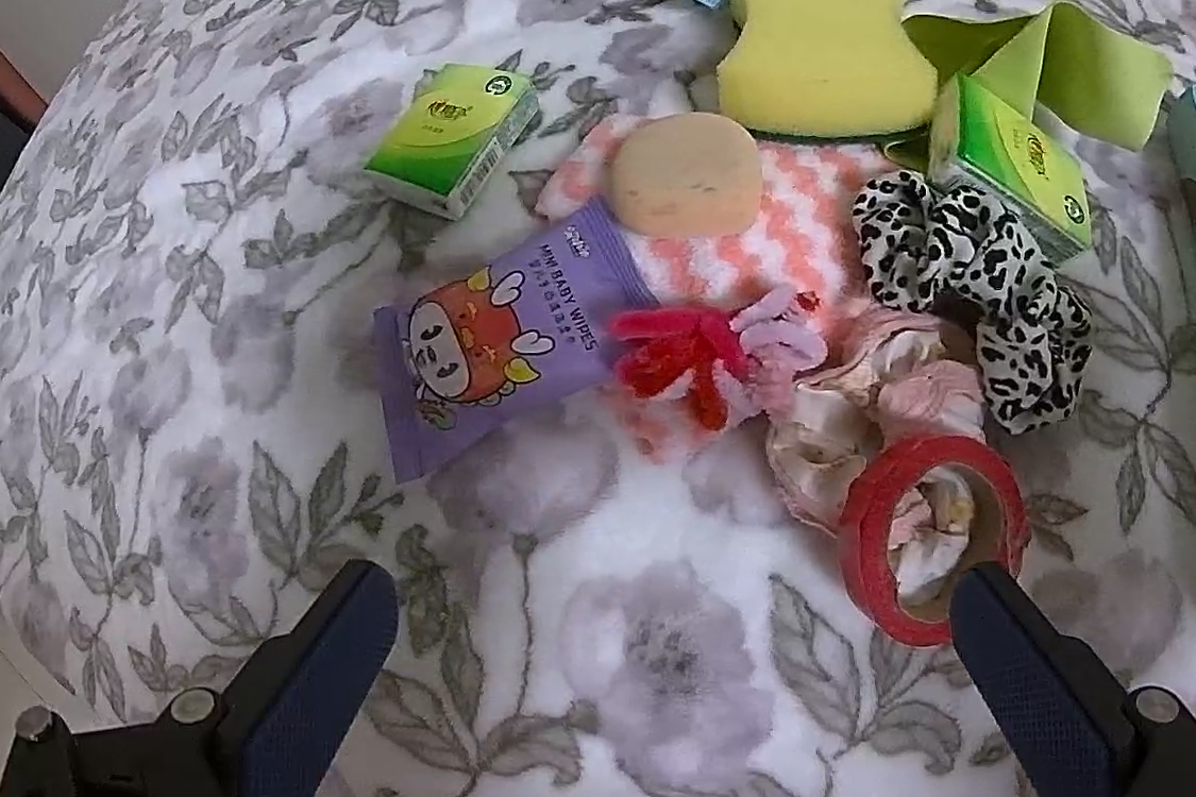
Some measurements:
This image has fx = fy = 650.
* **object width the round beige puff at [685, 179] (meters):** 0.049
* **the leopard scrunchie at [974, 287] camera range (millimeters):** 171
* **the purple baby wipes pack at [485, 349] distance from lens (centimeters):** 19.5
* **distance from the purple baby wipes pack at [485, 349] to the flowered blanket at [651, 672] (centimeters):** 11.1
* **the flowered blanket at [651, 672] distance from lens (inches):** 7.3
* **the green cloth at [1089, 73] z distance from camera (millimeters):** 174
